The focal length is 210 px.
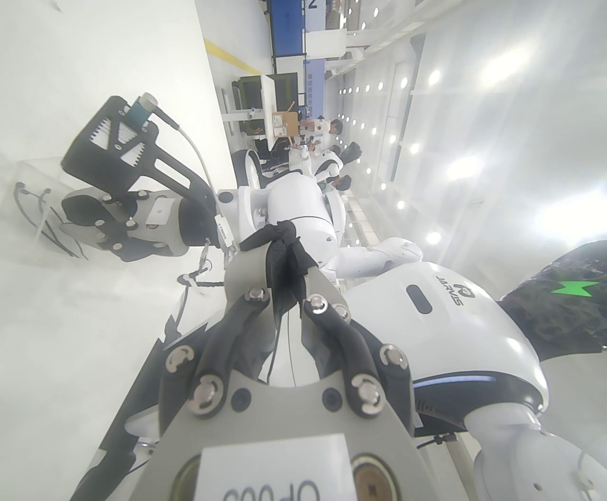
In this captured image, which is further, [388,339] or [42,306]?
[388,339]

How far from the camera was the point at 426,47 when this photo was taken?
443.5 cm

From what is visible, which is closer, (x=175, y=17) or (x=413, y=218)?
(x=175, y=17)

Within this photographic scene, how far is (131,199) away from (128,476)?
3.253ft

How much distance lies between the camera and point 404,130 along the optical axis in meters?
5.200

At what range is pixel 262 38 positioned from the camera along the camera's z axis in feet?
13.748

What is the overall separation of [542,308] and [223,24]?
12.017ft

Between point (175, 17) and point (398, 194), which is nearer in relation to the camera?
point (175, 17)

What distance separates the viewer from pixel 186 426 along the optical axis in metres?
0.055

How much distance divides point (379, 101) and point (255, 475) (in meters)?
7.429

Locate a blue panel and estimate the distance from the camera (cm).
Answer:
(284, 23), 429.7 cm

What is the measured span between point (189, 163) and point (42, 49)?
0.912 feet

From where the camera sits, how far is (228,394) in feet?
0.202

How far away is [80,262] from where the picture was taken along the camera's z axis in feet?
0.807

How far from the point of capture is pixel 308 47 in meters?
4.969

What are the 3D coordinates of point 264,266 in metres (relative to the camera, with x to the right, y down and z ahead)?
(-0.013, 0.009, 0.103)

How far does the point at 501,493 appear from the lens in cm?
28.0

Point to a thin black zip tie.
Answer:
[274,351]

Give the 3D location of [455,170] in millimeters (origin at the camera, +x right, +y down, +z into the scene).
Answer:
(3146, -1503, 4064)
